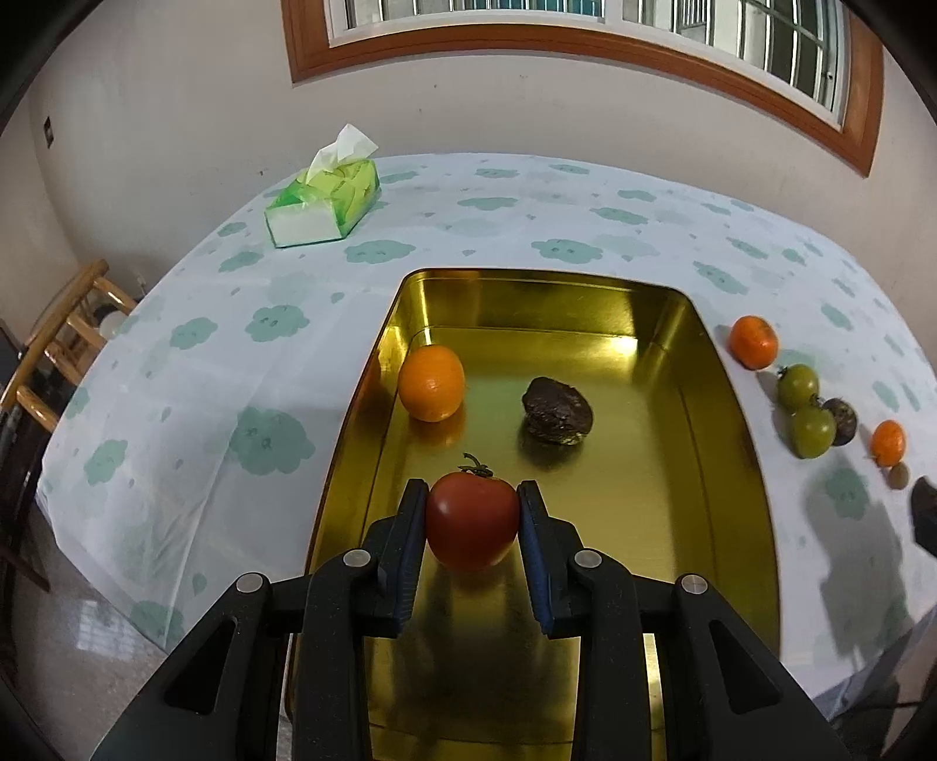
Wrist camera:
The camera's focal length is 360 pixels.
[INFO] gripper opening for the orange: 3.4 cm
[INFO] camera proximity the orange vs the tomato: the tomato
